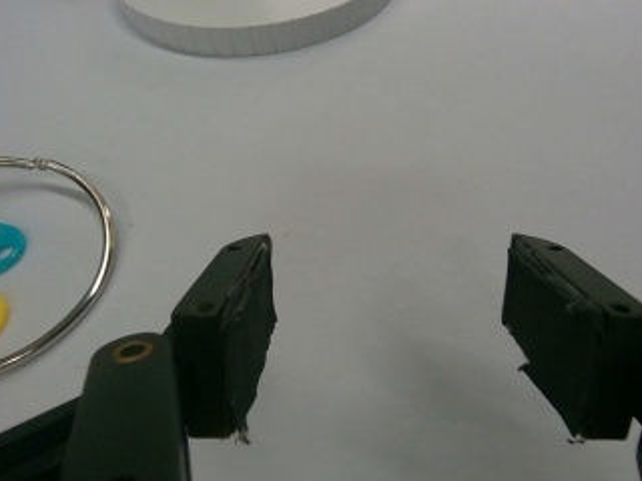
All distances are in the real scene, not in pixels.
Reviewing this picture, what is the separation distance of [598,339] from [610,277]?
9.2 cm

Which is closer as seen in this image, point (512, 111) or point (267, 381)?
point (267, 381)

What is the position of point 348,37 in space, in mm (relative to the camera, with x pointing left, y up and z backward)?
(-14, 106, -225)

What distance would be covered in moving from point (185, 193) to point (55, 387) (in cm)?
7.9

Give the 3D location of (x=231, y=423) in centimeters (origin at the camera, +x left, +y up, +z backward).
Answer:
(1.4, -3.0, -7.2)

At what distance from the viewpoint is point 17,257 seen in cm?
16.5

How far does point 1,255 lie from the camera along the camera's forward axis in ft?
0.545

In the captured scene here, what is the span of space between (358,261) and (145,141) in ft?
0.364

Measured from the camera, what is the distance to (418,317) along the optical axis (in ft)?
0.456

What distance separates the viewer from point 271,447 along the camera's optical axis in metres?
0.122

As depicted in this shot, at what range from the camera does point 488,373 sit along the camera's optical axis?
12.7 cm

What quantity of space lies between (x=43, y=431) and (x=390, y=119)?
0.541 ft

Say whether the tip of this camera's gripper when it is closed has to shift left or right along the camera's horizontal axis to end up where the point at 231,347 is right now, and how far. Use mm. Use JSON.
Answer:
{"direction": "left", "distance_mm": 31}

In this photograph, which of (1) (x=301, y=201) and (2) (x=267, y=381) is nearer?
(2) (x=267, y=381)

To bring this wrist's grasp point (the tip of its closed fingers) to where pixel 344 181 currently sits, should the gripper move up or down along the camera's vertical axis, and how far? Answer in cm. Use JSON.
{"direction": "up", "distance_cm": 3.0}

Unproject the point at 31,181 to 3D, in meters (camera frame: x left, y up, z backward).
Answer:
(0.118, 0.024, -0.187)

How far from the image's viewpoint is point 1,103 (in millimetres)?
217

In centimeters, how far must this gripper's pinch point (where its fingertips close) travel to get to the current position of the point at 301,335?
4.3

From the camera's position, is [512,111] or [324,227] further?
[512,111]

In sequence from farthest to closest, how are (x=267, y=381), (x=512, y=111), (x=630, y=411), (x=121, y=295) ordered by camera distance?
1. (x=512, y=111)
2. (x=121, y=295)
3. (x=267, y=381)
4. (x=630, y=411)

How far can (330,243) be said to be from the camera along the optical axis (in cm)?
15.7

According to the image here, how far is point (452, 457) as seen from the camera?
0.381ft

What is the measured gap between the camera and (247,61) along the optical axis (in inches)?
8.67

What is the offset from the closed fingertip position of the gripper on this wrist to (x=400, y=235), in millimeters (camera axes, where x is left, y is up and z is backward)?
(-12, 8, -45)

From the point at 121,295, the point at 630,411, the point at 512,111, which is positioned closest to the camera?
the point at 630,411

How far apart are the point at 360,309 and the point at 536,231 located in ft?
0.232

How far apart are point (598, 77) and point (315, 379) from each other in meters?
0.188
